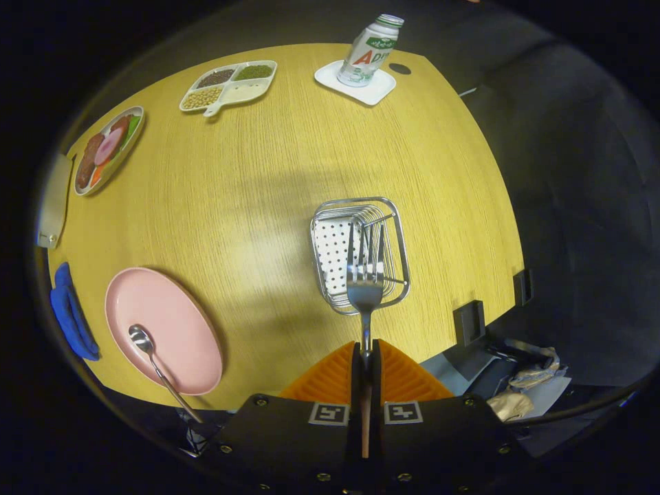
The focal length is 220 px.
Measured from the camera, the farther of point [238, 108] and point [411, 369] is point [238, 108].
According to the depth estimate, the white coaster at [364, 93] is 27.8cm from the camera.
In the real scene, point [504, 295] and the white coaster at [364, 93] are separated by 50.8cm, point to point.
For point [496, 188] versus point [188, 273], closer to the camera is point [188, 273].
